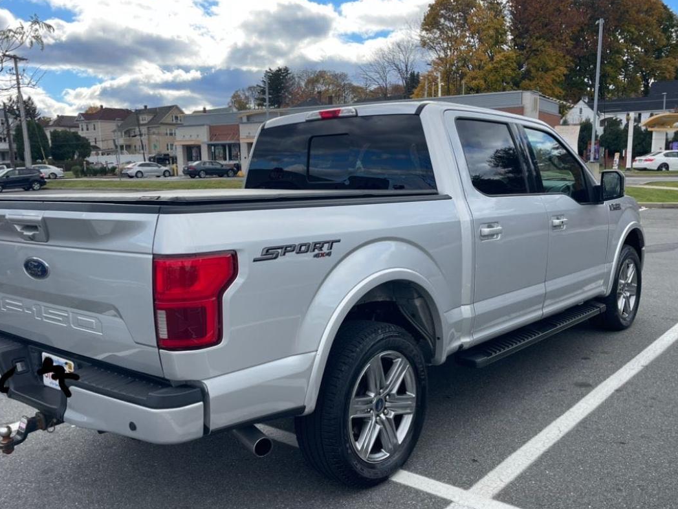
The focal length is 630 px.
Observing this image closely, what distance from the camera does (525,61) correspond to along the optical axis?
51786 mm

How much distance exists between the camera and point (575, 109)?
7656cm

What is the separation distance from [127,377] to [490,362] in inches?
84.6

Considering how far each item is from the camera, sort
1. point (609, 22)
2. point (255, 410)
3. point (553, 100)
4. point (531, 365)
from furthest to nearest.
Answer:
1. point (609, 22)
2. point (553, 100)
3. point (531, 365)
4. point (255, 410)

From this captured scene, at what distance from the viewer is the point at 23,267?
3.00m

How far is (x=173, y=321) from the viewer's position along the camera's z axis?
244 cm

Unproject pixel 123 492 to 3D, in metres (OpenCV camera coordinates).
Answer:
(-1.10, 1.22, 3.28)

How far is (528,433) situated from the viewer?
3.80m

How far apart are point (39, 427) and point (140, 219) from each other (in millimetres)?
1282

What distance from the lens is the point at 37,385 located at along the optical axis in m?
3.07

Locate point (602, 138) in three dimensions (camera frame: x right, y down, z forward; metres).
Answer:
(22.92, -10.10, 53.75)

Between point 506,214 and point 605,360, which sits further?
point 605,360

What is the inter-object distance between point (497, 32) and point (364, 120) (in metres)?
49.2

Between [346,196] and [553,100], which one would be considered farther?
[553,100]

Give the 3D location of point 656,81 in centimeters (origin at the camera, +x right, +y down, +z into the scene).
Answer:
(3684, -1998, 7136)

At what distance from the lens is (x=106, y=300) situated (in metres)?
2.63

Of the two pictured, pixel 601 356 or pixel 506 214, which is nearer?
pixel 506 214

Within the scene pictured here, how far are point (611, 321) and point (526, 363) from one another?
4.04 ft

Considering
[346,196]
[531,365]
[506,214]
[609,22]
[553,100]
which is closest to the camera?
[346,196]

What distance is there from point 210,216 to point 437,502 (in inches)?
70.0

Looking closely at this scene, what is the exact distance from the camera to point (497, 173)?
4173 mm

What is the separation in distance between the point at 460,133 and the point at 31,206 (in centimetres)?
249

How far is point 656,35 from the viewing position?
60.3 metres
